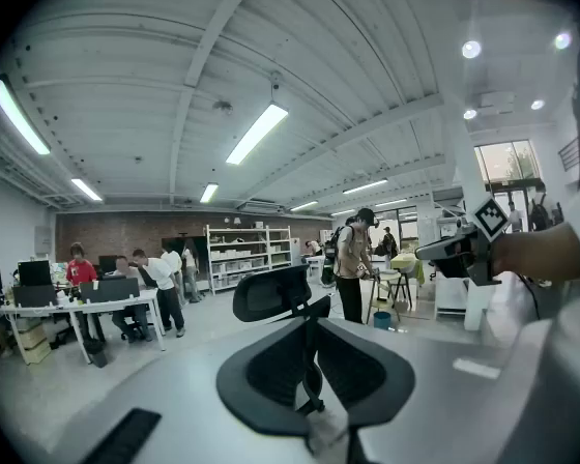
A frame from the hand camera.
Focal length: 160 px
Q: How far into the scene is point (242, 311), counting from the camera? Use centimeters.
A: 49.9 centimeters.
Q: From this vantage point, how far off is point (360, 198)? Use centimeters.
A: 513.8 centimeters.
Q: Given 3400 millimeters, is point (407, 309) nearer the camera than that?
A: Yes.
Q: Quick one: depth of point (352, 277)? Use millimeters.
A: 1719 millimeters.
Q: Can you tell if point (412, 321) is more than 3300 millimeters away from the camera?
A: No.
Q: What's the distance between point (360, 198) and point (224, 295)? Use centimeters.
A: 545.5 centimeters.
